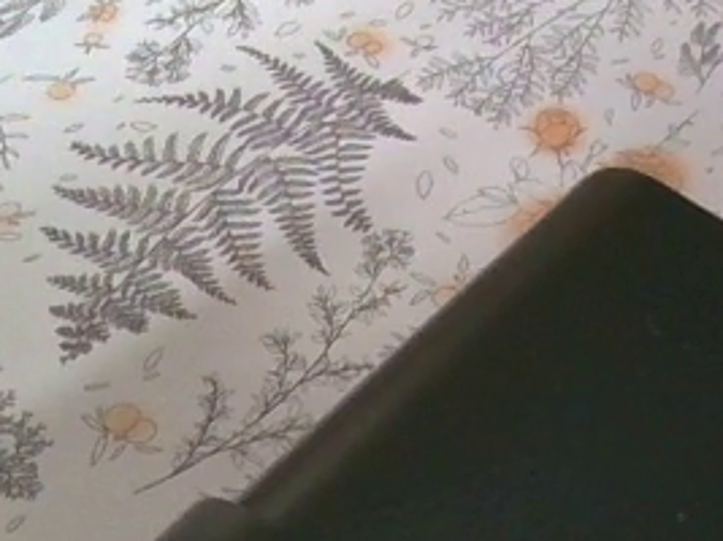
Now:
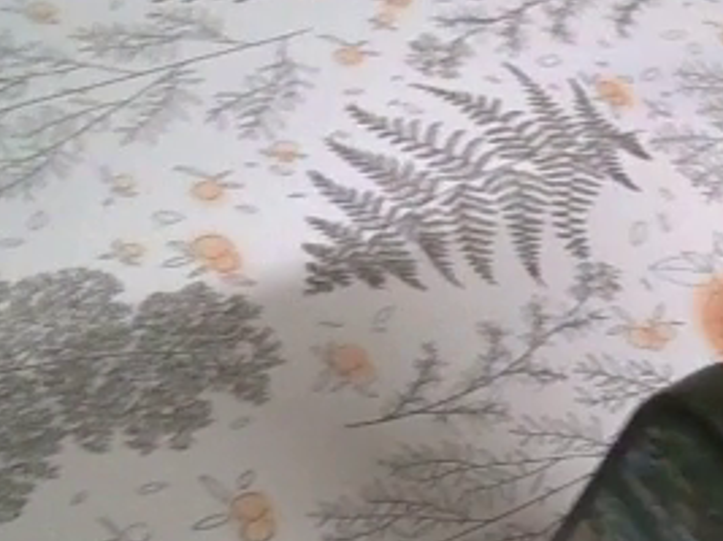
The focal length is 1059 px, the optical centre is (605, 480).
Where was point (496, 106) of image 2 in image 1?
[237, 96]
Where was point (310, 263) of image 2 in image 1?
[61, 327]
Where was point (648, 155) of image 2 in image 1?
[418, 97]
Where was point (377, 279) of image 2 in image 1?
[139, 323]
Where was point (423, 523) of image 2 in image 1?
out of view
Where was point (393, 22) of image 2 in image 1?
[104, 40]
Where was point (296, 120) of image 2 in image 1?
[15, 177]
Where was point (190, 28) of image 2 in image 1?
out of view
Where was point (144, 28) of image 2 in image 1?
out of view
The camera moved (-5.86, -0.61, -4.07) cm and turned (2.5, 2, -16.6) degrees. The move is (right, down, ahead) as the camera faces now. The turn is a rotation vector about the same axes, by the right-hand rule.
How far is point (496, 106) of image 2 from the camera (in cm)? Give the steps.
Same point in image 1: (237, 96)
Lens distortion: small
Without the rotation = (237, 96) rotated by (-2.5, -2, 16.6) degrees = (321, 50)
Disparity in x = 321 - 496 = -175 px
Pixels from centre = 321 - 605 = -284 px
Depth = (focal length × move right - pixels from centre × move ahead) / disparity = (1059 × (-5.86) - (-284) × (-4.07)) / (-175) = (-6205.74 - 1155.88) / (-175) = -7361.62 / (-175) = 42.1 cm
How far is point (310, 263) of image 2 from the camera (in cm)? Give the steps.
Same point in image 1: (61, 327)
Lens distortion: small
Without the rotation = (61, 327) rotated by (-2.5, -2, 16.6) degrees = (80, 216)
Disparity in x = 80 - 310 = -230 px
Pixels from centre = 80 - 605 = -525 px
Depth = (focal length × move right - pixels from centre × move ahead) / disparity = (1059 × (-5.86) - (-525) × (-4.07)) / (-230) = (-6205.74 - 2136.75) / (-230) = -8342.49 / (-230) = 36.3 cm
